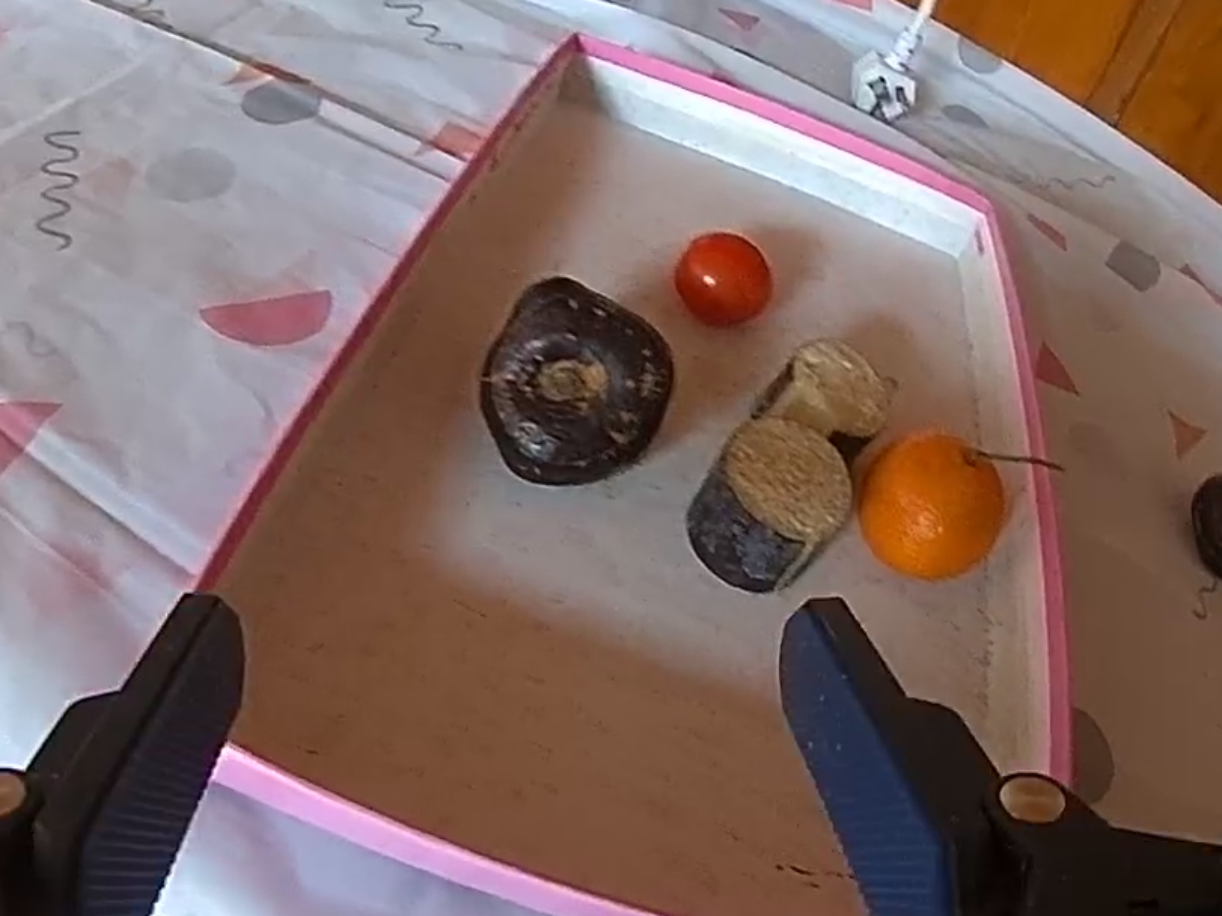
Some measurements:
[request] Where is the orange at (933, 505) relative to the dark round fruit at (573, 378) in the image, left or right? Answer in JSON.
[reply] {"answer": "right"}
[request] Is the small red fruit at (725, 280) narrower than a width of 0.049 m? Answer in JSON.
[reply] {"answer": true}
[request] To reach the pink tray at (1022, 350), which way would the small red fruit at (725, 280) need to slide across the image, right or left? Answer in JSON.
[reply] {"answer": "right"}
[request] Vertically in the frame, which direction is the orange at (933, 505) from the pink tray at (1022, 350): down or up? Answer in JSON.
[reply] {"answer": "down"}
